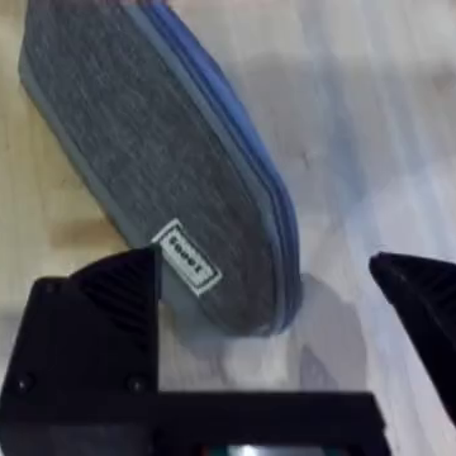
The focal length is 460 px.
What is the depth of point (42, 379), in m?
0.123
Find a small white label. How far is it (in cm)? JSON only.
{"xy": [189, 261], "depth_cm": 23.1}
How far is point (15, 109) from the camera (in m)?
0.286
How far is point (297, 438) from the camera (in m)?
0.105
